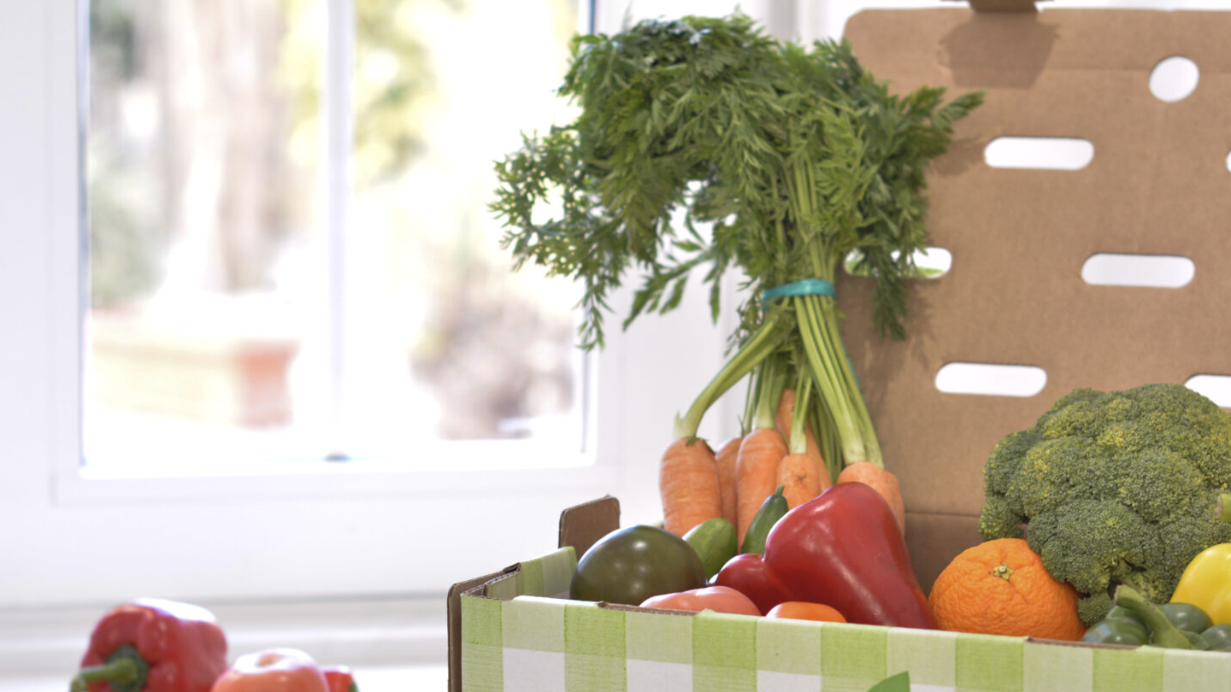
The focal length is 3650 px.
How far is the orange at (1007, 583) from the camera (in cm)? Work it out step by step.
Edges: (931, 587), (1076, 597)
Real size ≈ 6.8 cm
Size in pixels = √((1076 - 931)² + (597 - 587)²) = 145 px
Distance from the camera = focal length · real size / size in pixels = 3650 · 6.8 / 145 = 171.2 cm
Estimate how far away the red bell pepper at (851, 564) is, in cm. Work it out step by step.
Edges: (773, 527), (936, 627)
Real size ≈ 9.1 cm
Size in pixels = √((936 - 773)² + (627 - 527)²) = 191 px
Distance from the camera = focal length · real size / size in pixels = 3650 · 9.1 / 191 = 173.9 cm
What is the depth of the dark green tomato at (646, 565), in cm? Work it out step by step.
Edges: (570, 593), (700, 558)
Real size ≈ 6.6 cm
Size in pixels = √((700 - 570)² + (593 - 558)²) = 135 px
Distance from the camera = focal length · real size / size in pixels = 3650 · 6.6 / 135 = 178.4 cm
